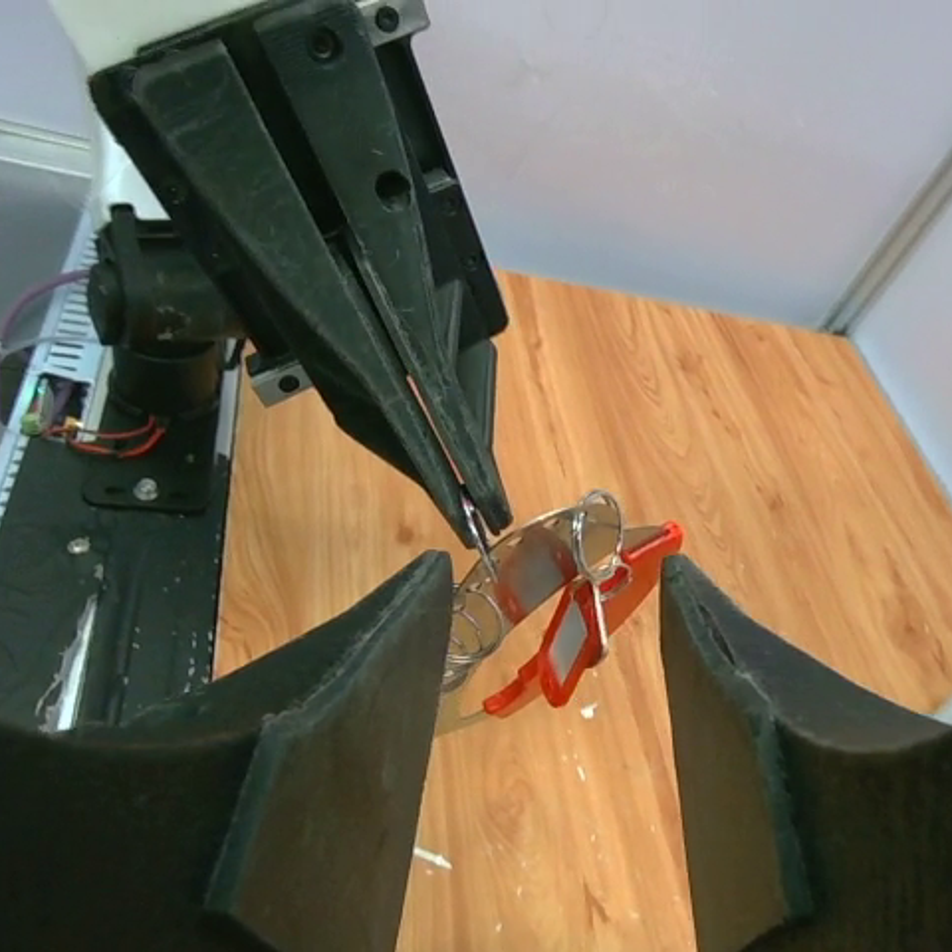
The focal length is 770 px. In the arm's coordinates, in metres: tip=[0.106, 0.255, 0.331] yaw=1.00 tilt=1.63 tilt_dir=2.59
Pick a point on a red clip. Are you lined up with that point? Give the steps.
Red clip: at (574, 645)
Going straight down, the gripper lands at: (313, 947)
Gap right in the picture: about 0.020 m
Gap up in the picture: about 0.012 m
Picture right, in the arm's axes = (cos(yaw), sin(yaw)) = (cos(1.00), sin(1.00)) = (0.540, 0.841)
Picture up, in the arm's axes = (-sin(yaw), cos(yaw)) = (-0.841, 0.540)
Move = gap right * picture right + gap up * picture up = 0.020 * (0.540, 0.841) + 0.012 * (-0.841, 0.540) = (0.001, 0.023) m
New position = tip + move = (0.106, 0.255) + (0.001, 0.023) = (0.107, 0.278) m
Distance to move = sqrt(0.001^2 + 0.023^2) = 0.023 m
Lined up (within 0.02 m)? 0.023 >= 0.02, so no
